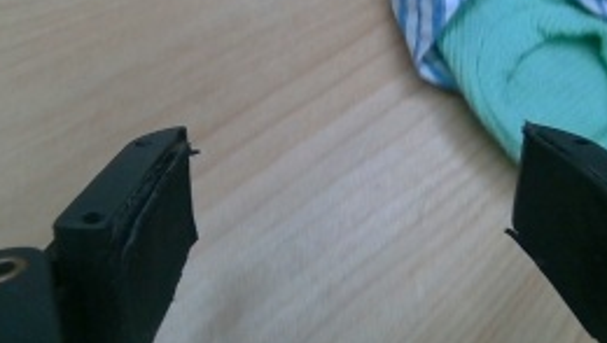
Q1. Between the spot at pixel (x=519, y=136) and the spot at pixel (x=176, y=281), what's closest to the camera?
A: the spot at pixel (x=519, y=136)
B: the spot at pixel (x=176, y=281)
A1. B

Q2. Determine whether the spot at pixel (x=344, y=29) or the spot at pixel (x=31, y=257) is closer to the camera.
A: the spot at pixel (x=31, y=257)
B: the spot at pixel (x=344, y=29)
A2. A

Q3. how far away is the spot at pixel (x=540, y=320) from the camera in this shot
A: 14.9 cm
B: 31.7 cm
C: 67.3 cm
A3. A

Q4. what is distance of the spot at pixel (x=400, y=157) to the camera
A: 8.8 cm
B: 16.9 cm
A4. B

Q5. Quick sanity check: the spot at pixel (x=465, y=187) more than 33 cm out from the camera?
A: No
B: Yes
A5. A

